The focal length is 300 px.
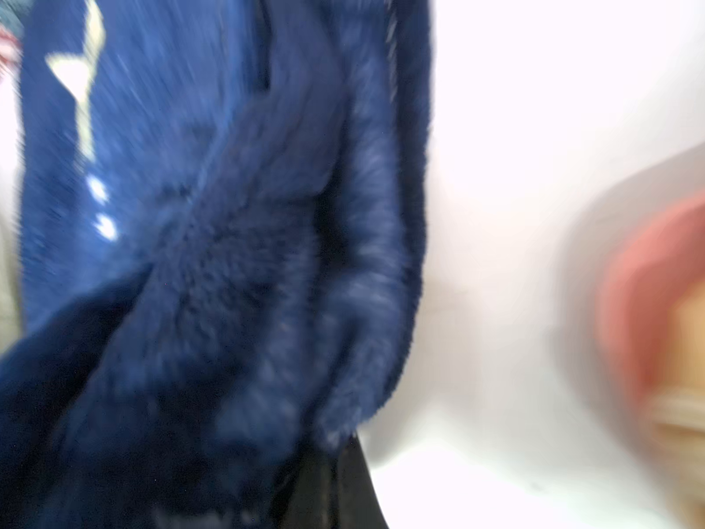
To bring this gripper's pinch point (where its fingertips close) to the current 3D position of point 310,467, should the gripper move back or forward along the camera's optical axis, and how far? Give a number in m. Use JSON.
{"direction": "back", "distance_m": 0.024}

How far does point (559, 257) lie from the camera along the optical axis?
0.103 meters

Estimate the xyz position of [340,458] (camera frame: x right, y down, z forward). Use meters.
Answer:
(-0.003, 0.047, 0.077)

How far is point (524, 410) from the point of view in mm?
105

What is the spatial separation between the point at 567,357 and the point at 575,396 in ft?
0.037

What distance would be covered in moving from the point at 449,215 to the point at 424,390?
6.3 centimetres

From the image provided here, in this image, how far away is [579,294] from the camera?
0.332 ft

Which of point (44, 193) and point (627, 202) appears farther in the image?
point (44, 193)

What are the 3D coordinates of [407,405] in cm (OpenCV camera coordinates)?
(2.1, 5.1, 11.9)

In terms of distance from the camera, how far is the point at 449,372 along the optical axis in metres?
0.114

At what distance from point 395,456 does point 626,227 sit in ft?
0.351

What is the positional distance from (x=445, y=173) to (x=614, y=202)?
51mm

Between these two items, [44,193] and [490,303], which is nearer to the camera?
[490,303]

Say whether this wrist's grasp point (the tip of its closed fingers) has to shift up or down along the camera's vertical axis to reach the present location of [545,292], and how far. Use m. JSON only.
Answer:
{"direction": "up", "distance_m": 0.041}

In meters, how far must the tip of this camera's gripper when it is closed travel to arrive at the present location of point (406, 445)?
0.039

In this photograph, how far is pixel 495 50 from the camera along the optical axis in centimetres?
11.5

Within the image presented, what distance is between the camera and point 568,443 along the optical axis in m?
0.101

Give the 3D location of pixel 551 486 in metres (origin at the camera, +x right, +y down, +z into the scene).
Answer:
(0.063, 0.066, 0.101)

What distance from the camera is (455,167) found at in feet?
0.378

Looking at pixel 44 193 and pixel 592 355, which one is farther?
pixel 44 193

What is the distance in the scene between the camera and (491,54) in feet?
0.377

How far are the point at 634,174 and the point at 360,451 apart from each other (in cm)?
11.2

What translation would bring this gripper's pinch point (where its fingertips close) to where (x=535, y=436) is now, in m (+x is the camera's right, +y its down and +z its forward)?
(0.067, 0.003, 0.009)

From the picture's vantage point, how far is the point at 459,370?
4.44 inches
